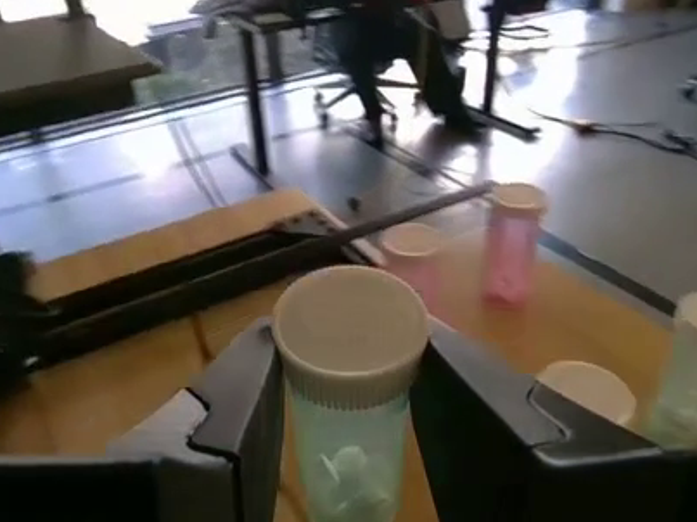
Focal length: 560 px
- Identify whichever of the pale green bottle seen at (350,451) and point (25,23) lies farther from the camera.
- Point (25,23) sits farther back.
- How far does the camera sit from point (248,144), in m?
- Maybe 3.034 metres.
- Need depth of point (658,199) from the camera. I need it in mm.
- Around 2369 millimetres.
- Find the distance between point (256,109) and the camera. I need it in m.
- The depth is 2.538 metres.
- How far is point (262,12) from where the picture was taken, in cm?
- Maybe 208.9 centimetres.
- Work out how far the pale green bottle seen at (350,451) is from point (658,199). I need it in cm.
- About 260.2 centimetres.
